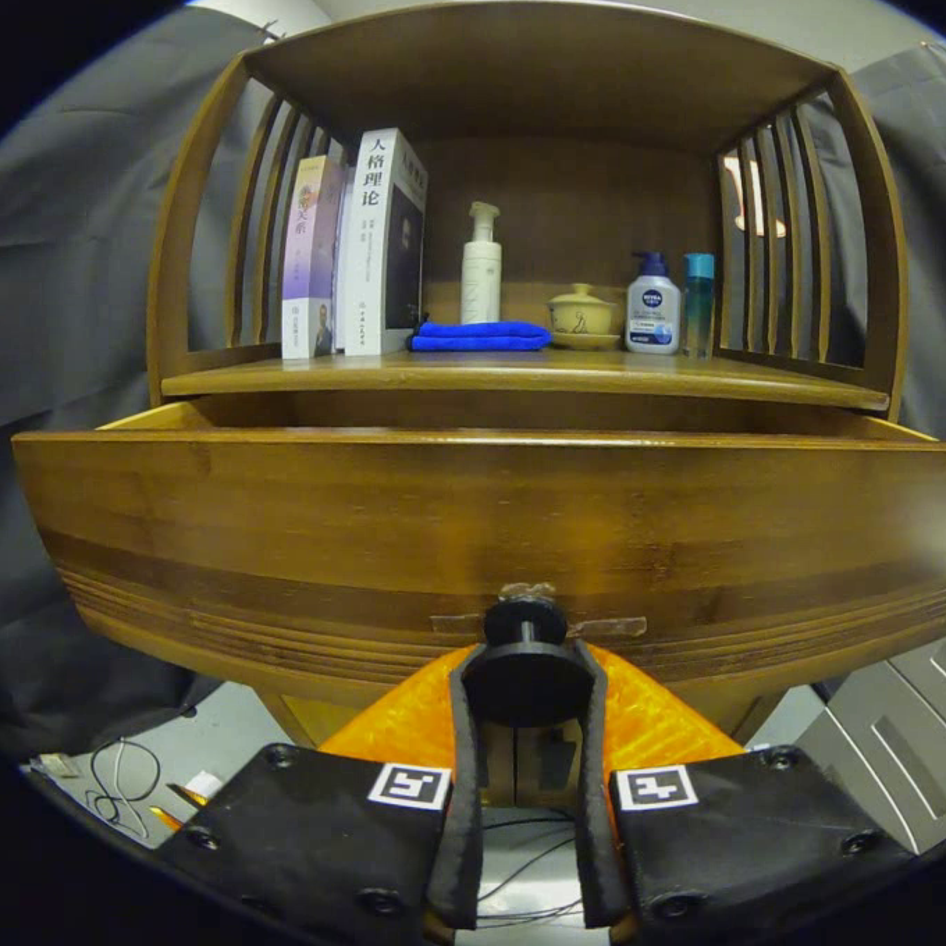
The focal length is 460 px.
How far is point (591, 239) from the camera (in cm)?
53.8
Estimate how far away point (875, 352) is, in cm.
26.5
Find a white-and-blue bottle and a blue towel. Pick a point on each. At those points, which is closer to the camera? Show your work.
White-and-blue bottle: pixel (651, 301), depth: about 47.9 cm
Blue towel: pixel (504, 335), depth: about 43.0 cm
Comparison: 43.0 < 47.9
Closer to the camera: blue towel
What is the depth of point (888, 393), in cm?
25.9
